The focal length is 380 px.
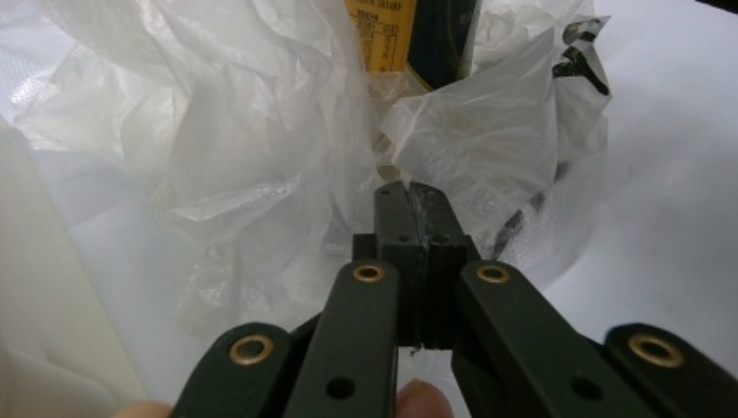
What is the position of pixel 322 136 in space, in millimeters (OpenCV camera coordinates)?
(-17, -27, 139)

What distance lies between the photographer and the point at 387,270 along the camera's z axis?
0.075 m

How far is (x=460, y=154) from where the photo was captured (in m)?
0.125

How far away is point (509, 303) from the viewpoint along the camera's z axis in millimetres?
65

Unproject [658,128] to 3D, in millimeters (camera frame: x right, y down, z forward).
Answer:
(138, -39, 179)

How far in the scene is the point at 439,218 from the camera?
9.1 cm

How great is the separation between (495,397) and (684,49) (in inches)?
9.90

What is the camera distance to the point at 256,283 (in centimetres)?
13.4

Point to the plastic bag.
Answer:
[261,157]

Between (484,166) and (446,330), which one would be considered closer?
(446,330)

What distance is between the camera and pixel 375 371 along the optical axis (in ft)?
0.170

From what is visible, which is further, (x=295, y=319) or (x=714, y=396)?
(x=295, y=319)

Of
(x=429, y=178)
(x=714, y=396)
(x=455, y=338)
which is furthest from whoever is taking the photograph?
(x=429, y=178)

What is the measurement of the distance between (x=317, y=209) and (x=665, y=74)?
0.206m

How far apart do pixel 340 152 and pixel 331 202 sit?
0.72 inches

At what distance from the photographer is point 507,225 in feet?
0.447

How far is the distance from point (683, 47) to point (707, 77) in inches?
1.15

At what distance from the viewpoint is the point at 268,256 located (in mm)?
138
